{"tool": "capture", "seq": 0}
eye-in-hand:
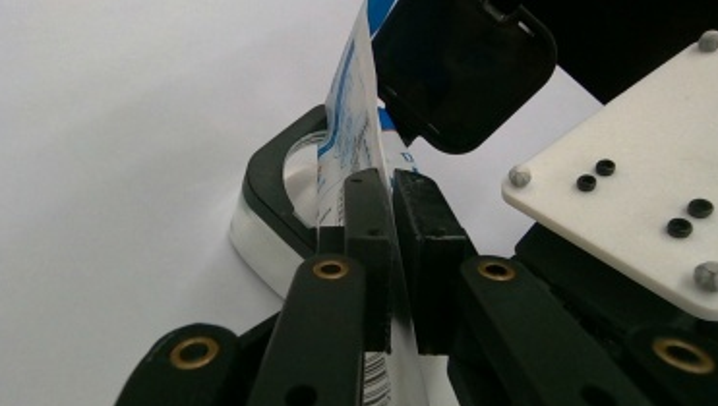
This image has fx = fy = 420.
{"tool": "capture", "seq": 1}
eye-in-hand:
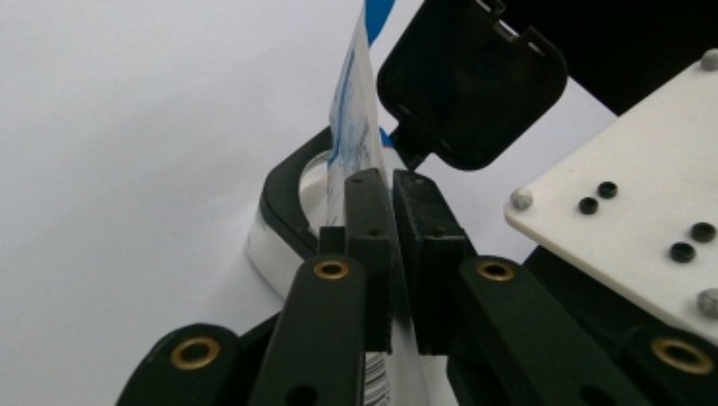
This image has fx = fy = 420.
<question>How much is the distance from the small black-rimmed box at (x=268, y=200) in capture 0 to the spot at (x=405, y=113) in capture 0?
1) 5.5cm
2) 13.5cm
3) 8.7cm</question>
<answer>3) 8.7cm</answer>
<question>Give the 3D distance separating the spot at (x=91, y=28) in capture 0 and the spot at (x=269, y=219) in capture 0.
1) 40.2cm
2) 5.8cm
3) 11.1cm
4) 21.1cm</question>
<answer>4) 21.1cm</answer>
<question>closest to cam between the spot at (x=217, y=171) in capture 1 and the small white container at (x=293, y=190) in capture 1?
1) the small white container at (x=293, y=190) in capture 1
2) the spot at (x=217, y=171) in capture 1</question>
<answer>1) the small white container at (x=293, y=190) in capture 1</answer>
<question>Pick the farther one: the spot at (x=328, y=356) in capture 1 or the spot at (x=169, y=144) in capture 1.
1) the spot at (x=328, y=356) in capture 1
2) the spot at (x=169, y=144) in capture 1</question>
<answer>2) the spot at (x=169, y=144) in capture 1</answer>
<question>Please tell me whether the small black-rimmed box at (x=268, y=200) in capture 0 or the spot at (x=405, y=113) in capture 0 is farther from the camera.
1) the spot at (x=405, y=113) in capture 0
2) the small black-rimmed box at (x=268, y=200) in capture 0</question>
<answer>1) the spot at (x=405, y=113) in capture 0</answer>
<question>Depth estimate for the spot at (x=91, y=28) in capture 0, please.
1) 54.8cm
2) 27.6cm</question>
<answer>2) 27.6cm</answer>
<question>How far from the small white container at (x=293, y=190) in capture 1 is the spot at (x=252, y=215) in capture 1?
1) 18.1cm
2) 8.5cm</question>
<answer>2) 8.5cm</answer>
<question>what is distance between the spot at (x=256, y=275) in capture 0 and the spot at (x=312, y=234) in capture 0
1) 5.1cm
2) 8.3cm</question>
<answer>2) 8.3cm</answer>
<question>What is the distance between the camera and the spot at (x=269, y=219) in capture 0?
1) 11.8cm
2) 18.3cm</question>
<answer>2) 18.3cm</answer>
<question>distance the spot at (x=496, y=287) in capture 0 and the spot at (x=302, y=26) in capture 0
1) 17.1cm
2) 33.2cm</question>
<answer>2) 33.2cm</answer>
